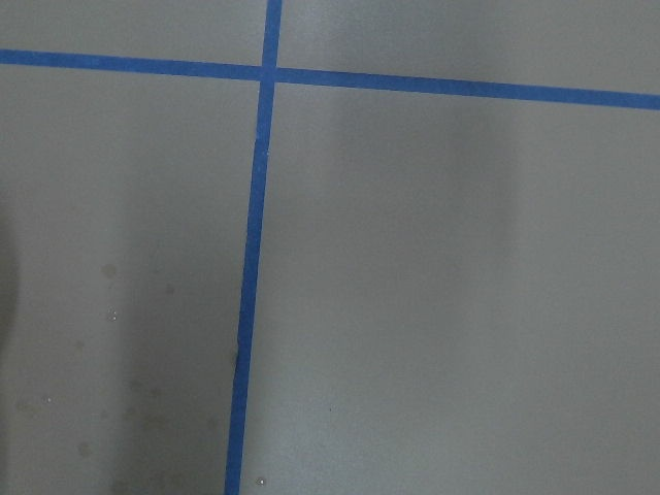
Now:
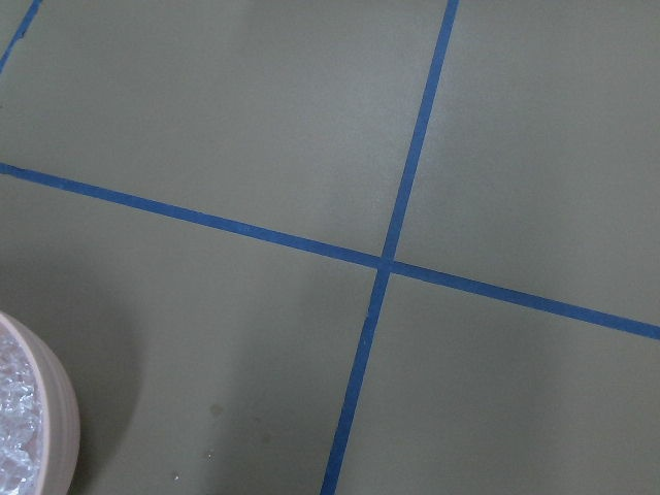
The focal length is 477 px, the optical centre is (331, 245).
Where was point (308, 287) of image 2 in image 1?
[183, 117]
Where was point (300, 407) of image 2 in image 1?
[200, 251]
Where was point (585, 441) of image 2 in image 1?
[508, 227]
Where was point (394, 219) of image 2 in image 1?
[270, 16]
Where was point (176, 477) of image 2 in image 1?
[83, 347]
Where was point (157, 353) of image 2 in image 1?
[27, 224]
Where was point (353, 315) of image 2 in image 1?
[240, 139]
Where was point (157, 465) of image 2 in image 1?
[59, 339]
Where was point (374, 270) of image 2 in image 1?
[256, 82]
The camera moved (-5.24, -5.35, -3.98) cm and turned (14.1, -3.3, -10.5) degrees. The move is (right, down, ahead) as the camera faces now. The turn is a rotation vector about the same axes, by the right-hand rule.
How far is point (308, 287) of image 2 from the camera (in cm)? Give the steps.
Match in image 1: (183, 117)
Lens distortion: small
Corrected for the turn = (183, 117) rotated by (-14.1, 3.3, 10.5) degrees = (232, 217)
Shift in x = 232 - 308 = -76 px
Pixels from centre = 232 - 331 = -99 px
Depth = (focal length * move right - pixels from centre * move ahead) / shift = (477 * (-5.24) - (-99) * (-3.98)) / (-76) = (-2499.48 - 394.02) / (-76) = -2893.5 / (-76) = 38.1 cm
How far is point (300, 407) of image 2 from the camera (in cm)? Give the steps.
Match in image 1: (200, 251)
Lens distortion: small
Corrected for the turn = (200, 251) rotated by (-14.1, 3.3, 10.5) degrees = (216, 347)
Shift in x = 216 - 300 = -84 px
Pixels from centre = 216 - 331 = -115 px
Depth = (focal length * move right - pixels from centre * move ahead) / shift = (477 * (-5.24) - (-115) * (-3.98)) / (-84) = (-2499.48 - 457.7) / (-84) = -2957.18 / (-84) = 35.2 cm
